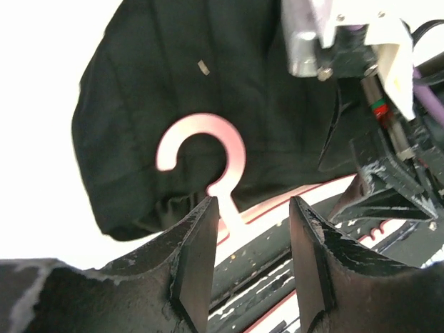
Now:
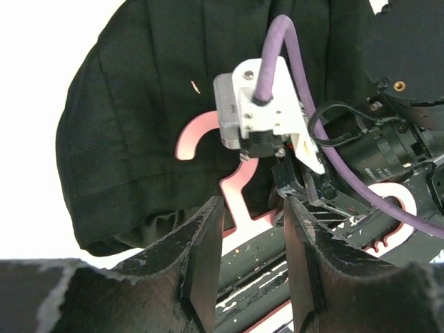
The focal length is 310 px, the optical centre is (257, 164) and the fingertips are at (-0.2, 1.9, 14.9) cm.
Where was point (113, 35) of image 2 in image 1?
[120, 24]
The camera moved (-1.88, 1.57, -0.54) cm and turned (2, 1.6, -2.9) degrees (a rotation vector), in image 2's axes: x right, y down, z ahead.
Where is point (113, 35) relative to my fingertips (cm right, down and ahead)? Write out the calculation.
In image 1: (120, 24)
Lens distortion: small
Corrected for the turn = (120, 24) rotated by (-2, -1.6, 2.9) degrees = (119, 28)
Shift in y = 28 - 35 = -7 px, too small to triangulate
Estimated depth ≈ 25.1 cm
Right of the camera ≈ -11.8 cm
Down from the camera ≈ -10.6 cm
From the fingertips = (right, down, depth) - fingertips = (-11.8, -10.6, 25.1) - (-0.2, 1.9, 14.9) = (-11.6, -12.5, 10.2) cm
Is that point where the fingertips would close? no
